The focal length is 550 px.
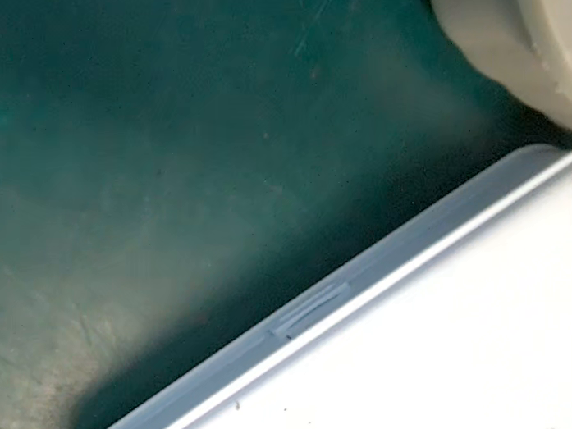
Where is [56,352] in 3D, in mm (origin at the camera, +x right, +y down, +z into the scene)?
(-71, 40, 156)

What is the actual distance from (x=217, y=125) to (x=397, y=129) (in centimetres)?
5.8

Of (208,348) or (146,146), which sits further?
(208,348)

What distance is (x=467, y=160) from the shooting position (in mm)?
200

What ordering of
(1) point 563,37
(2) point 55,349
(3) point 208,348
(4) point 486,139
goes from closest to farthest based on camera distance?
(1) point 563,37
(2) point 55,349
(3) point 208,348
(4) point 486,139

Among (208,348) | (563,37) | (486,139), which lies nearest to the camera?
(563,37)

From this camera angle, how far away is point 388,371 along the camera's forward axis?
0.175 metres

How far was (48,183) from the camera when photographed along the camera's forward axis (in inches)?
5.74

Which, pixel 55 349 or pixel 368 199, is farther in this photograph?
pixel 368 199

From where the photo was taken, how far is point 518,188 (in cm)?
18.3

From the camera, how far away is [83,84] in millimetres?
145

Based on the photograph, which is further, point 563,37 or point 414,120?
point 414,120

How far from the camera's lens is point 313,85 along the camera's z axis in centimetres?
17.3

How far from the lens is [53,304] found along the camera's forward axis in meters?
0.153

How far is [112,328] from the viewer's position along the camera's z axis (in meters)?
0.162

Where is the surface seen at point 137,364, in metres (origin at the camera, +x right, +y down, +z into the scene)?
(-0.048, 0.045, 0.167)

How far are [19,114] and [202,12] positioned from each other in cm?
5.7

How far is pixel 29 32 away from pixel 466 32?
0.376 feet

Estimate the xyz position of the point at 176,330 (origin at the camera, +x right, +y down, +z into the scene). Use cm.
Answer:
(-3.6, 3.5, 17.1)

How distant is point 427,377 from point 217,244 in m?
0.074

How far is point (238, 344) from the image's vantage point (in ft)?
0.573

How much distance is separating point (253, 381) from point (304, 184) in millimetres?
58

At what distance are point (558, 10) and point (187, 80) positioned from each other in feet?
0.275
